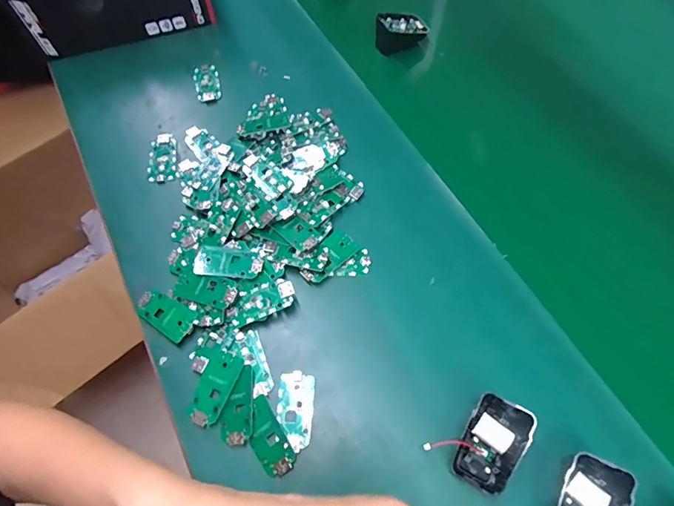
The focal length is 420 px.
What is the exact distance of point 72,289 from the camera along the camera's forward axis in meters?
0.794

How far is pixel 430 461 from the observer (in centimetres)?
35.1

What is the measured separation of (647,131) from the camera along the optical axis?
21.32 inches

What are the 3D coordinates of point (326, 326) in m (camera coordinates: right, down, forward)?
(-0.010, 0.070, 0.406)

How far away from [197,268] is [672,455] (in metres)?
0.576

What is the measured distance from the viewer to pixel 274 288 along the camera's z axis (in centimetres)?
40.7

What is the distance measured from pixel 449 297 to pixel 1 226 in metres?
1.312

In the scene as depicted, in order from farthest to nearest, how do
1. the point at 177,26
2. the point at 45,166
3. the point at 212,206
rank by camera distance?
the point at 45,166 > the point at 177,26 > the point at 212,206

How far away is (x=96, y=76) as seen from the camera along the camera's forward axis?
1.865ft

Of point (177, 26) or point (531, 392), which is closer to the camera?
point (531, 392)

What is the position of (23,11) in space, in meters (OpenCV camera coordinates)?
(-0.379, -0.292, 0.511)

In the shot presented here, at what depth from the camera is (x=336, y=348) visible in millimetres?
396

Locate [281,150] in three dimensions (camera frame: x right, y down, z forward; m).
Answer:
(-0.063, -0.116, 0.481)

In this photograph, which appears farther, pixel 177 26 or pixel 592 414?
pixel 177 26

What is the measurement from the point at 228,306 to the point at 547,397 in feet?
0.978

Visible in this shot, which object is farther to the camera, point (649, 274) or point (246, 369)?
point (649, 274)

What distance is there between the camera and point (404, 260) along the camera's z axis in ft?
1.422

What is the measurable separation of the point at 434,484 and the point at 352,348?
0.130 metres

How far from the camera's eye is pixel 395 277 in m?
0.427

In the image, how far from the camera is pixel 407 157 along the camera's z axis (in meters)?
0.501

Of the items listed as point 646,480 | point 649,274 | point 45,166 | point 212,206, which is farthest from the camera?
point 45,166

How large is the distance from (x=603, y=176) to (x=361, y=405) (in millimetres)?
445

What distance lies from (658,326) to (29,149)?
49.68 inches
